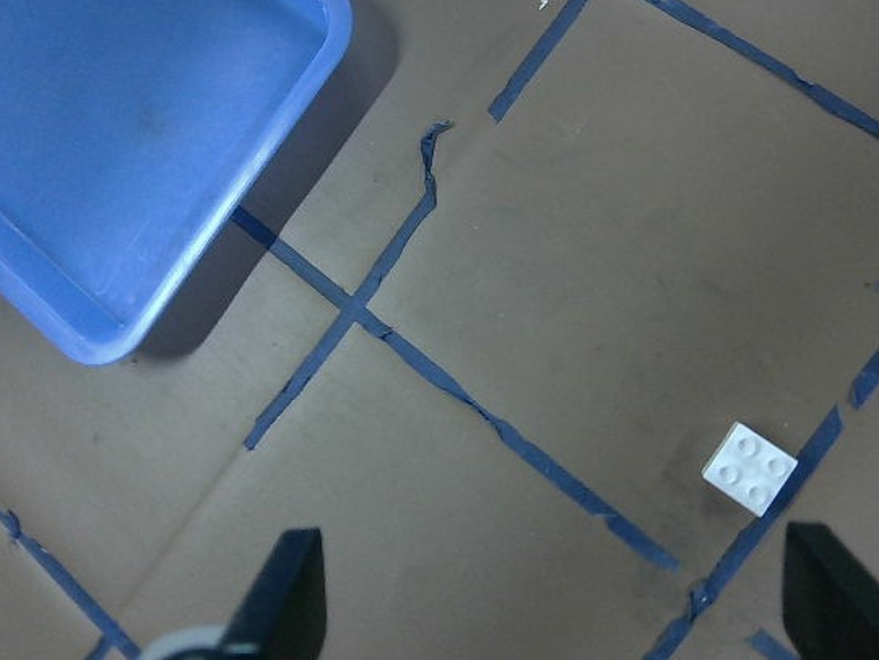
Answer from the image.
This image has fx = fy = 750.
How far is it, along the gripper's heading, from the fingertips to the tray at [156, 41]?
34.0 cm
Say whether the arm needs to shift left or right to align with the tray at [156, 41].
left
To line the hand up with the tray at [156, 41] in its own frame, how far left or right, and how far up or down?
23.0 cm to the left / 17.4 cm up
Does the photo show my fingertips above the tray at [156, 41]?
no
